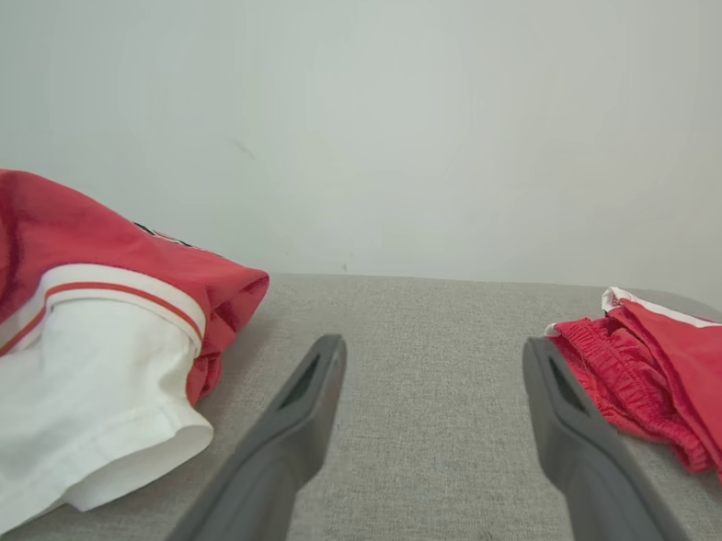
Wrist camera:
Q: How far into the scene is the spot at pixel (x=348, y=236), counting from the camera (mm)? A rough figure will do. Number only.
A: 728
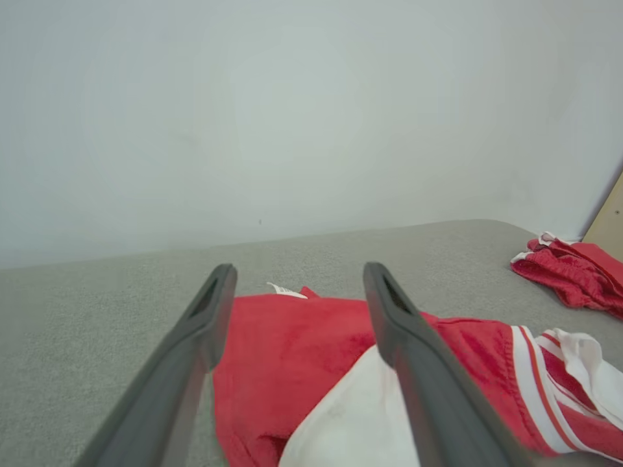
Q: How far into the scene is the spot at pixel (x=598, y=80), counting from the camera (mm)? A rough figure will do. Number only.
A: 890
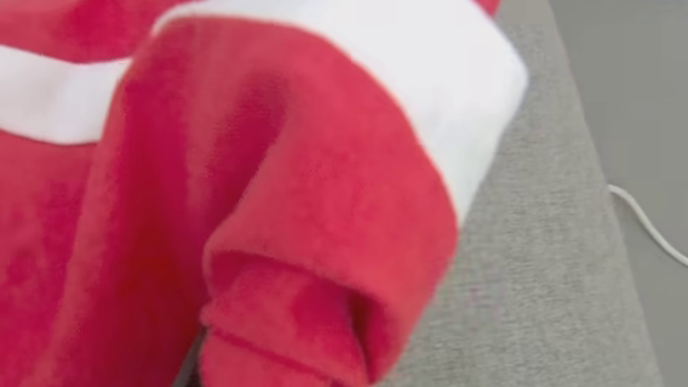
Q: How far into the scene is the spot at pixel (x=675, y=61), counting from the camera (mm)? A rough figure will do. Number only.
A: 720
